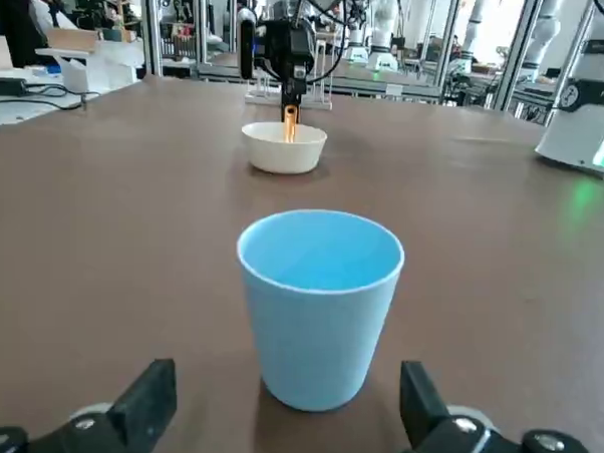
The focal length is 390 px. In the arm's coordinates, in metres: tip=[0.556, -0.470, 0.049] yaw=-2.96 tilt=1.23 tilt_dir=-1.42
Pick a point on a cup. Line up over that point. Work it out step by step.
Cup: at (321, 321)
Going straight down, the gripper lands at: (284, 446)
Error right in the image ≈ 0.011 m
Error up in the image ≈ 0.009 m
Image right, in the arm's axes = (cos(yaw), sin(yaw)) = (cos(-2.96), sin(-2.96)) = (-0.984, -0.181)
Image up, in the arm's axes = (-sin(yaw), cos(yaw)) = (0.181, -0.984)
Move = error right × image right + error up × image up = 0.011 × (-0.984, -0.181) + 0.009 × (0.181, -0.984) = (-0.009, -0.011) m
Goal = tip + move = (0.556, -0.470) + (-0.009, -0.011) = (0.547, -0.481) m
Length of the move = √((-0.009)² + (-0.011)²) = 0.014 m
Lined up to begin with (within 0.02 m)? 0.014 < 0.02, so yes
